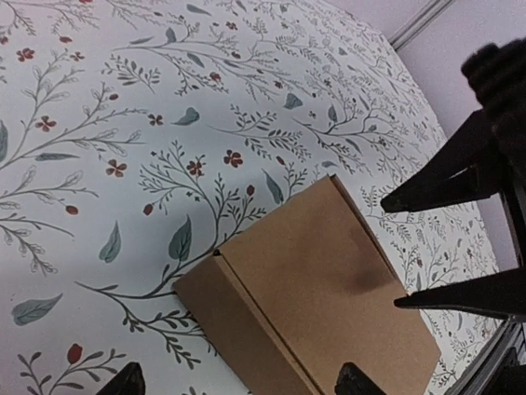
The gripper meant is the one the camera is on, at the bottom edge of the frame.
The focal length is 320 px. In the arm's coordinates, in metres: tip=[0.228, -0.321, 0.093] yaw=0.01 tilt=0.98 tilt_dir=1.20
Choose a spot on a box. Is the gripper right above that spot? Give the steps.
Box: pixel (291, 302)
Spot straight below the gripper: (164, 370)
Gap right in the image ≈ 0.043 m
Gap up in the image ≈ 0.035 m
Image right, in the arm's axes = (cos(yaw), sin(yaw)) = (cos(0.01), sin(0.01)) = (1.000, 0.010)
Image up, in the arm's axes = (-sin(yaw), cos(yaw)) = (-0.010, 1.000)
Move = gap right × image right + gap up × image up = 0.043 × (1.000, 0.010) + 0.035 × (-0.010, 1.000) = (0.043, 0.035) m
Target = tip + move = (0.228, -0.321) + (0.043, 0.035) = (0.271, -0.286) m
Length of the move = √(0.043² + 0.035²) = 0.055 m
Lined up (within 0.02 m)? 0.055 ≥ 0.02, so no
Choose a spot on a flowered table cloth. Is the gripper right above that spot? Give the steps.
Flowered table cloth: pixel (124, 134)
Spot straight below the gripper: (164, 370)
Gap right in the image ≈ -0.045 m
Gap up in the image ≈ 0.152 m
Image right, in the arm's axes = (cos(yaw), sin(yaw)) = (cos(0.01), sin(0.01)) = (1.000, 0.010)
Image up, in the arm's axes = (-sin(yaw), cos(yaw)) = (-0.010, 1.000)
Move = gap right × image right + gap up × image up = -0.045 × (1.000, 0.010) + 0.152 × (-0.010, 1.000) = (-0.047, 0.152) m
Target = tip + move = (0.228, -0.321) + (-0.047, 0.152) = (0.181, -0.169) m
Length of the move = √((-0.047)² + 0.152²) = 0.159 m
Lined up (within 0.02 m)? 0.159 ≥ 0.02, so no
